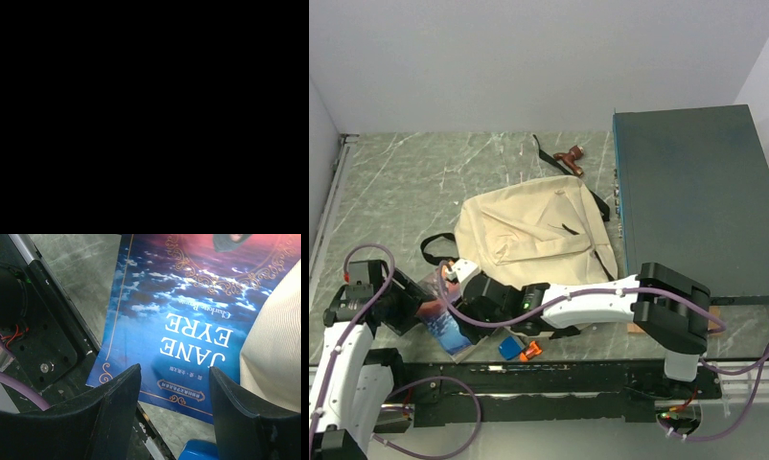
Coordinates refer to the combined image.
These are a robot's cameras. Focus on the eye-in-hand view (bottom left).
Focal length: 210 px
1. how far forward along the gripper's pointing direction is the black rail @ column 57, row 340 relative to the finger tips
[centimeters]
Estimated 5.6 cm.
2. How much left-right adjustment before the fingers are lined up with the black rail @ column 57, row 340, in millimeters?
Something like 122 mm left.
